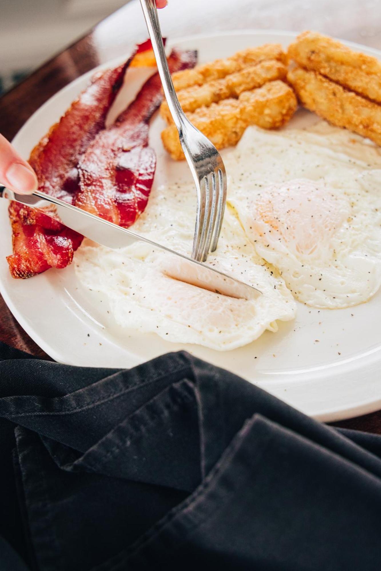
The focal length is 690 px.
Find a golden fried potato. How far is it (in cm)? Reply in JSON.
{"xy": [238, 116], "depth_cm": 39.9}
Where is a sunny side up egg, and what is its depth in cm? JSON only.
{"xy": [178, 297], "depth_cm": 31.7}
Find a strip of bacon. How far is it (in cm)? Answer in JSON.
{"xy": [63, 168], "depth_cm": 39.2}
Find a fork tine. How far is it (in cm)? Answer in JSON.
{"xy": [211, 214], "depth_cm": 34.1}
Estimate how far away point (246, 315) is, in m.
0.315
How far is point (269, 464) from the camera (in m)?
0.240
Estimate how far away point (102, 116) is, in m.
0.424
